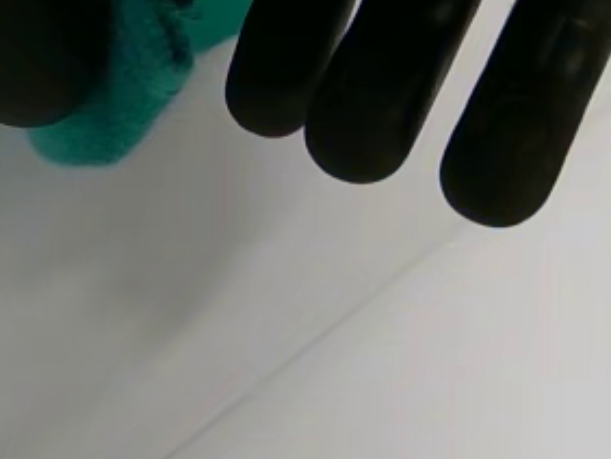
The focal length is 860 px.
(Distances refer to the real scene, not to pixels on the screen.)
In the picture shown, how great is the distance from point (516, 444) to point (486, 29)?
15.3cm

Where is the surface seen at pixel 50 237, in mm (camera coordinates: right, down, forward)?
(-65, 2, 215)

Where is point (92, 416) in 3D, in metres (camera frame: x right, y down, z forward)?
(-0.055, 0.048, 0.219)

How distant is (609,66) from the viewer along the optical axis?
0.37 metres

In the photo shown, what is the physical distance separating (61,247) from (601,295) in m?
0.23

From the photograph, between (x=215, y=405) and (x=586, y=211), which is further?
(x=586, y=211)

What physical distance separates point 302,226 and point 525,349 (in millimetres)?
109

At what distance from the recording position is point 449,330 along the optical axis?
0.981 ft

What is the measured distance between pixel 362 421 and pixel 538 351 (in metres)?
0.09

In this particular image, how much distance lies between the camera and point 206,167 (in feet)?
0.81

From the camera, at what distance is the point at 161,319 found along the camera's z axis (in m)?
0.23

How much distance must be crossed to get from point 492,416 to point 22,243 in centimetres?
18.0

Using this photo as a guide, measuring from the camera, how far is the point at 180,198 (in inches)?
9.46

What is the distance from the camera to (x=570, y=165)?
0.35 m

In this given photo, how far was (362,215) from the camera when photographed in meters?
0.28

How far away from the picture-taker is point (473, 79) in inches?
12.54

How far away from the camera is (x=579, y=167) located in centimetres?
35.0

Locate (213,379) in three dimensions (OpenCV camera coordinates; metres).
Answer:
(-0.026, 0.042, 0.242)

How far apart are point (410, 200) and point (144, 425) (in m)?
0.12
